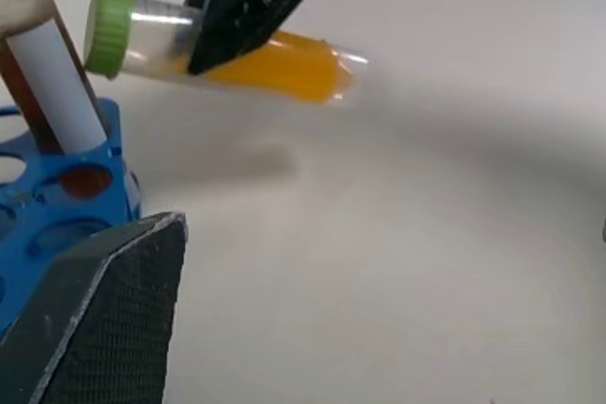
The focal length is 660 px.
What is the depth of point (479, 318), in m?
0.243
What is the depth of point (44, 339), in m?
0.064
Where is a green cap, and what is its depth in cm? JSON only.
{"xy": [111, 0], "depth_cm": 24.3}
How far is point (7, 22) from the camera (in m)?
0.223
